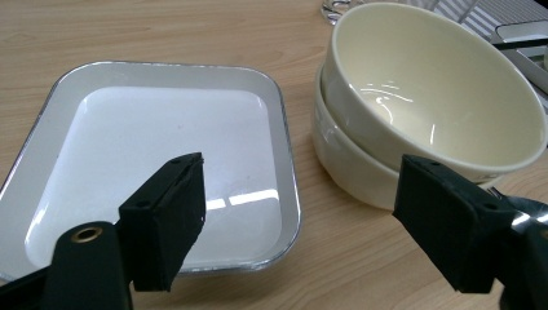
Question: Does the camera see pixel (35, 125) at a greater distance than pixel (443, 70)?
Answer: no

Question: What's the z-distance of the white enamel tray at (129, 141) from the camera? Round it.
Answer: The camera is 19 centimeters from the white enamel tray at (129, 141).

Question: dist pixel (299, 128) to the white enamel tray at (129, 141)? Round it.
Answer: The distance is about 12 centimeters.

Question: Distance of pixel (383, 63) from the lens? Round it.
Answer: 20 centimeters or so.

